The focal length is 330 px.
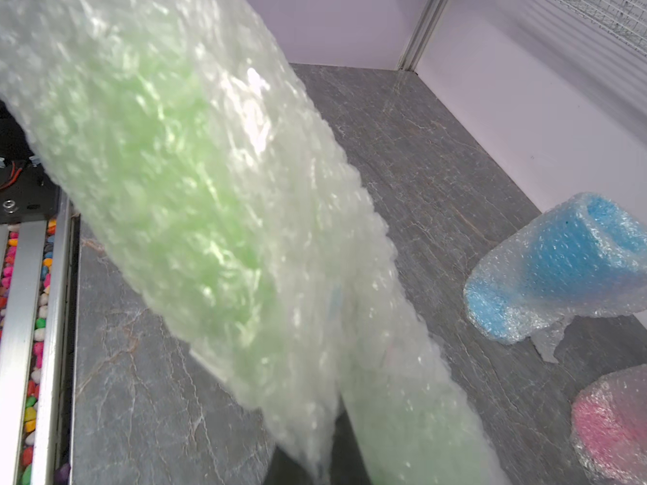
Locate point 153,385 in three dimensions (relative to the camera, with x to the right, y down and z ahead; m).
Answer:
(-0.146, 0.113, 0.283)

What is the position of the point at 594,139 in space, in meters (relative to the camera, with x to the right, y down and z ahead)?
(0.448, -0.162, 0.547)

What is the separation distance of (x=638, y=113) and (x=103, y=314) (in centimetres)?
74.7

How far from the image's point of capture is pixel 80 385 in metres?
0.267

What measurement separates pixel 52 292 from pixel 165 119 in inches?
13.15

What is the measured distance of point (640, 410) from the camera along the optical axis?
33.3 cm

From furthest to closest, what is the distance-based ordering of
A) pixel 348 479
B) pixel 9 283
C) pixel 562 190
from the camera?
pixel 562 190 > pixel 9 283 > pixel 348 479

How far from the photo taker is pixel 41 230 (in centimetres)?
32.5

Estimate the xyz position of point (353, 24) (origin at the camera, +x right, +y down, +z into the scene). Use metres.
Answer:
(0.067, -0.452, 0.693)

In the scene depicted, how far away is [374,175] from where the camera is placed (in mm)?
535

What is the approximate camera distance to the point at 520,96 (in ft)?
2.085

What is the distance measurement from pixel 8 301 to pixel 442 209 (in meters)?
0.548

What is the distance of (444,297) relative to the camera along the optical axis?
436mm

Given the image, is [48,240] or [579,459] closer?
[48,240]

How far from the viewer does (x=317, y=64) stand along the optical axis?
72.0cm

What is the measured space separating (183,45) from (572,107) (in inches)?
27.81

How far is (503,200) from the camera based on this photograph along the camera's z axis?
1.992 feet

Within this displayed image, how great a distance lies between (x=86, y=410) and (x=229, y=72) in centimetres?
30.3

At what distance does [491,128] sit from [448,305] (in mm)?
448

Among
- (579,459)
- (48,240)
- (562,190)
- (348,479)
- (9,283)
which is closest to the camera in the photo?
(348,479)

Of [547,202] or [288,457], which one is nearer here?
[288,457]

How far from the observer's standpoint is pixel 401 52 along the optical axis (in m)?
0.808

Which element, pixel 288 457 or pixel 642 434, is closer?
pixel 288 457
